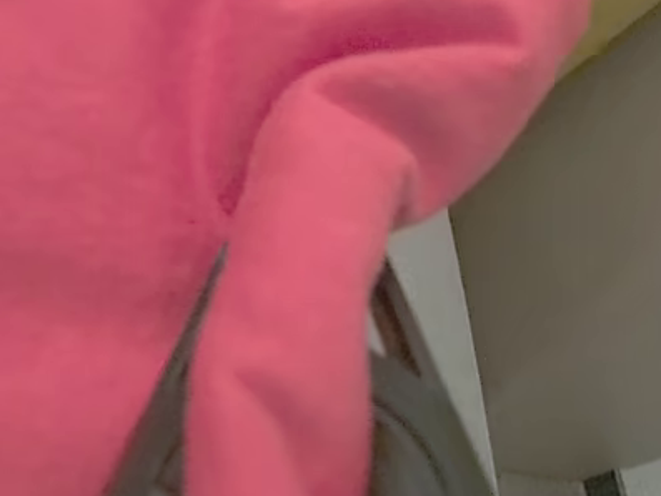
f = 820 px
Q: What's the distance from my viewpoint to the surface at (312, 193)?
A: 8.2 centimetres
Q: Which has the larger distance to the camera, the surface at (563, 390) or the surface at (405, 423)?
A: the surface at (563, 390)
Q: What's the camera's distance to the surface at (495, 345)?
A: 63.8 centimetres
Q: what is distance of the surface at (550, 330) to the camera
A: 60.0 centimetres
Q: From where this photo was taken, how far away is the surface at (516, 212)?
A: 62.8 centimetres
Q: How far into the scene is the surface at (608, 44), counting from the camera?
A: 57.8 centimetres
